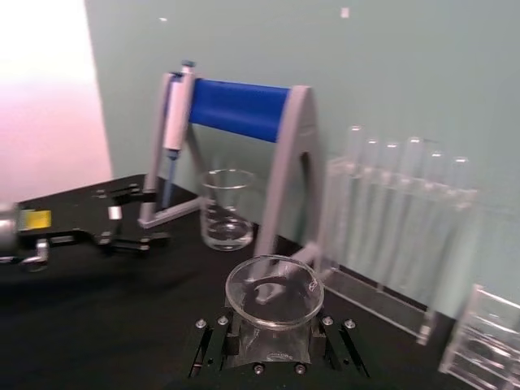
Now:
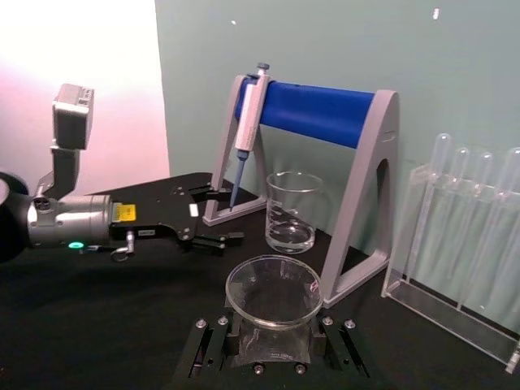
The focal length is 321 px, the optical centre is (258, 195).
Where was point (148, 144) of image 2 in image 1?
[85, 147]
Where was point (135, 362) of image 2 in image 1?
[53, 376]
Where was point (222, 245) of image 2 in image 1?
[143, 247]
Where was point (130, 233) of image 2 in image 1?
[42, 241]
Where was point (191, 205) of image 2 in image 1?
[111, 208]
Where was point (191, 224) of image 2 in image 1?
[111, 227]
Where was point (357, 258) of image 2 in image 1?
[292, 250]
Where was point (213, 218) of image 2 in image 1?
[149, 221]
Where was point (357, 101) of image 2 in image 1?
[275, 97]
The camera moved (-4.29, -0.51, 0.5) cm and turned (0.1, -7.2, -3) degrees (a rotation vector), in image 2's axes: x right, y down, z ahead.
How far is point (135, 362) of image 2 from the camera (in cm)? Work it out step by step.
In image 1: (53, 376)
Lens distortion: small
Corrected for the turn = (53, 376) rotated by (-0.1, 7.2, 3) degrees = (97, 355)
Disparity in x = 97 - 135 = -38 px
Pixels from centre = 97 - 258 = -161 px
Depth = (focal length · move right - pixels from centre · move ahead) / disparity = (321 · (-4.29) - (-161) · 0.5) / (-38) = (-1377.09 - (-80.5)) / (-38) = -1296.59 / (-38) = 34.1 cm
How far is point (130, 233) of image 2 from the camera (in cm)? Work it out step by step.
In image 1: (42, 241)
Lens distortion: small
Corrected for the turn = (42, 241) rotated by (-0.1, 7.2, 3) degrees = (94, 229)
Disparity in x = 94 - 130 = -36 px
Pixels from centre = 94 - 258 = -164 px
Depth = (focal length · move right - pixels from centre · move ahead) / disparity = (321 · (-4.29) - (-164) · 0.5) / (-36) = (-1377.09 - (-82)) / (-36) = -1295.09 / (-36) = 36.0 cm
